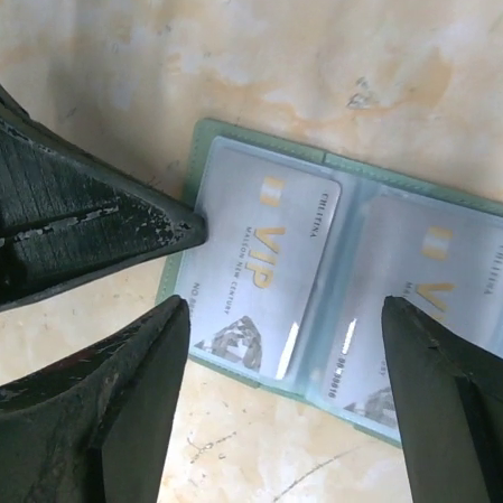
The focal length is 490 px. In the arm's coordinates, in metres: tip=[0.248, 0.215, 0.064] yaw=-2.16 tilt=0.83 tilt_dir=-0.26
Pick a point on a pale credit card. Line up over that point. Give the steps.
Pale credit card: pixel (266, 205)
Spot straight below the gripper: (325, 280)
Error right in the picture ≈ -0.024 m
Error up in the picture ≈ 0.029 m
Picture right, in the arm's axes = (cos(yaw), sin(yaw)) = (cos(-2.16), sin(-2.16)) = (-0.556, -0.831)
Picture up, in the arm's axes = (-sin(yaw), cos(yaw)) = (0.831, -0.556)
Move = error right × picture right + error up × picture up = -0.024 × (-0.556, -0.831) + 0.029 × (0.831, -0.556) = (0.037, 0.004) m
Goal = tip + move = (0.248, 0.215) + (0.037, 0.004) = (0.285, 0.219) m
Length of the move = √(0.037² + 0.004²) = 0.037 m
Lined up already (within 0.02 m)? 0.037 ≥ 0.02, so no
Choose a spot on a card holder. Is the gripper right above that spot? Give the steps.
Card holder: pixel (337, 233)
Spot straight below the gripper: (325, 280)
Error right in the picture ≈ 0.005 m
Error up in the picture ≈ 0.019 m
Picture right, in the arm's axes = (cos(yaw), sin(yaw)) = (cos(-2.16), sin(-2.16)) = (-0.556, -0.831)
Picture up, in the arm's axes = (-sin(yaw), cos(yaw)) = (0.831, -0.556)
Move = error right × picture right + error up × picture up = 0.005 × (-0.556, -0.831) + 0.019 × (0.831, -0.556) = (0.013, -0.015) m
Goal = tip + move = (0.248, 0.215) + (0.013, -0.015) = (0.261, 0.200) m
Length of the move = √(0.013² + (-0.015)²) = 0.01985 m
Lined up (within 0.02 m)? 0.01985 < 0.02, so yes
